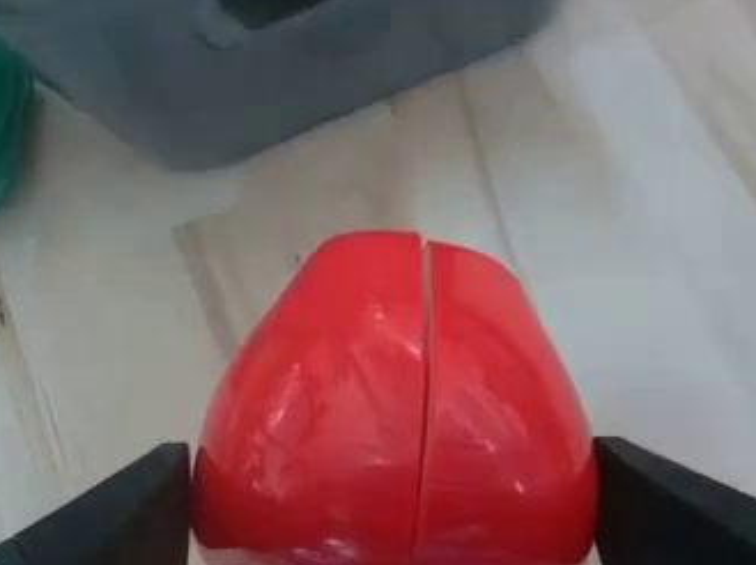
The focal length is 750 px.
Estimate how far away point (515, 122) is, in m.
0.186
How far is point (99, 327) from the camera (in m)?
0.194
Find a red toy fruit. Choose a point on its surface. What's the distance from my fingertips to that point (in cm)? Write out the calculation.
Where the fingertips would meet: at (392, 466), depth ≈ 10.9 cm
Red toy fruit: at (396, 474), depth ≈ 8.5 cm
Forward = object depth - fingertip depth = 8.5 - 10.9 = -2.4 cm
Right of the fingertips ≈ -0.2 cm
Down from the fingertips ≈ -0.3 cm
Straight-line distance = √(forward² + right² + down²) = √((-2.4)² + (-0.2)² + (-0.3)²) = 2.4 cm
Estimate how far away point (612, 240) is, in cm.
17.6
